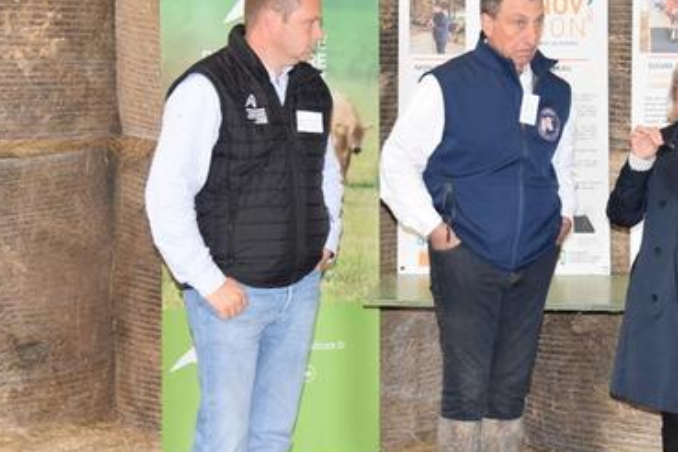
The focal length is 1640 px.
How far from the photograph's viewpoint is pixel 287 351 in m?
4.15

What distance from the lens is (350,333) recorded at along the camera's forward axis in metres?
5.45

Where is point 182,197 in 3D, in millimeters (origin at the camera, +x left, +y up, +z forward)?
(364, 67, 3860)

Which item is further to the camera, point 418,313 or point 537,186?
point 418,313

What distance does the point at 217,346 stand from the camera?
157 inches

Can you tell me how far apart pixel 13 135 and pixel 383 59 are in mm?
1392

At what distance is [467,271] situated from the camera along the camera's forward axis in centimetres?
444

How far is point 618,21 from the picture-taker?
215 inches

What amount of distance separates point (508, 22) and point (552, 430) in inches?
74.2

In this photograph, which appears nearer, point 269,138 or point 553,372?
point 269,138

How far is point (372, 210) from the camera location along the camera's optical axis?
17.8 feet

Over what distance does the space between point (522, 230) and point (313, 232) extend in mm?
652

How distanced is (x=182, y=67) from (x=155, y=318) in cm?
118

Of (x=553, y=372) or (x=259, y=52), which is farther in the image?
(x=553, y=372)

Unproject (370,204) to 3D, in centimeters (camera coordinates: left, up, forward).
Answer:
(-10, 7, 543)

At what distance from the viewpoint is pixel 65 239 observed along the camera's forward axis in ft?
20.2

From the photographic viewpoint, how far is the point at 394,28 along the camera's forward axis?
5.68 meters

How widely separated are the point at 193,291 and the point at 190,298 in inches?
1.9

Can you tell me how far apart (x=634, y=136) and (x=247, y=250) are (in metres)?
1.15

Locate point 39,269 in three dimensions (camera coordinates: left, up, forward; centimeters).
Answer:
(110, -16, 609)

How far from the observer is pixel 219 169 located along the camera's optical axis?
3940mm
